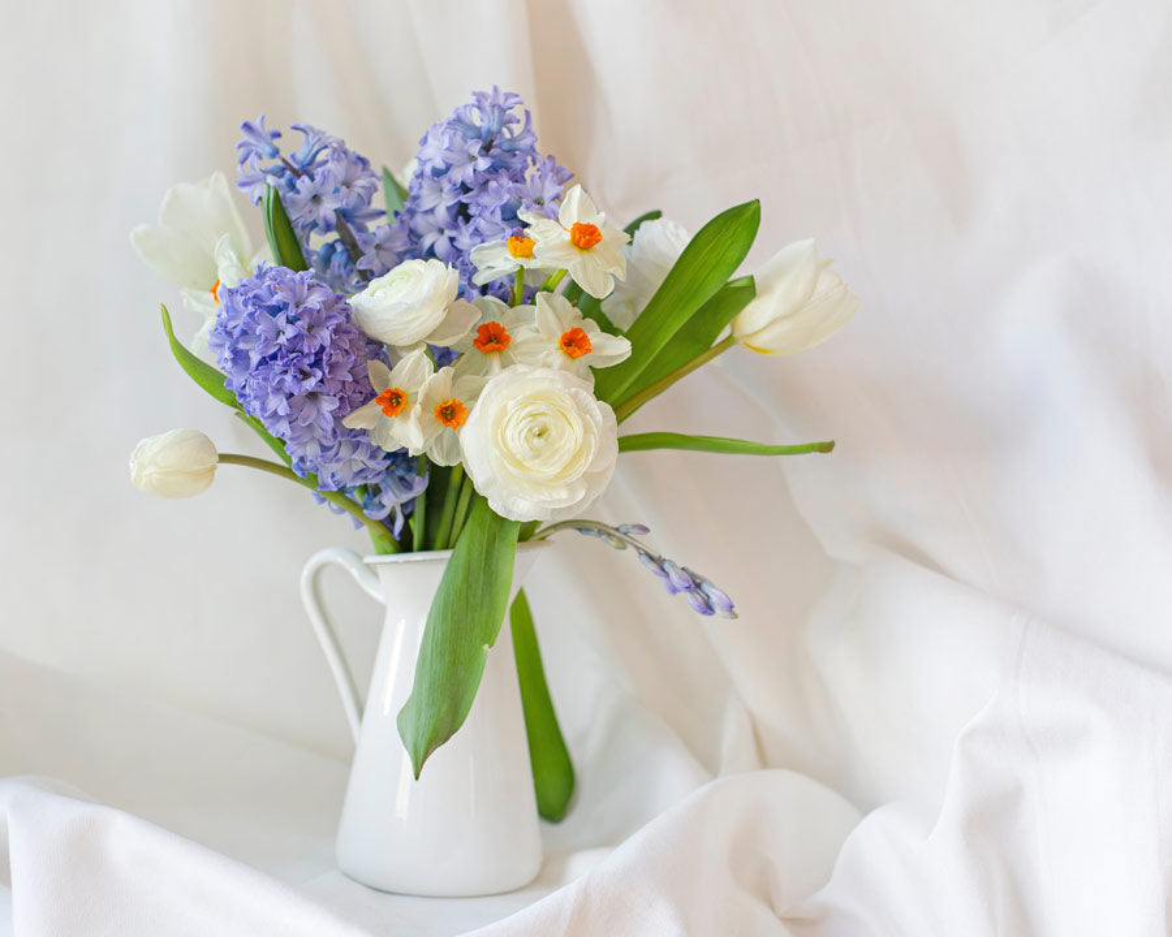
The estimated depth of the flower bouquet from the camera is 29.3 inches.
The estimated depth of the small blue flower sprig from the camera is 30.4 inches.
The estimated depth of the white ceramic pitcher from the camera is 30.4 inches.
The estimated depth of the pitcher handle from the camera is 33.2 inches.
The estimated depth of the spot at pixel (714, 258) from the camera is 30.1 inches.
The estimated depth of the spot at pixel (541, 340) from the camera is 28.8 inches.
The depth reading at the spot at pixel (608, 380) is 31.1 inches.
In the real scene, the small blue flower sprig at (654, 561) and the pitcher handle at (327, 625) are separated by 7.1 inches, point to point.
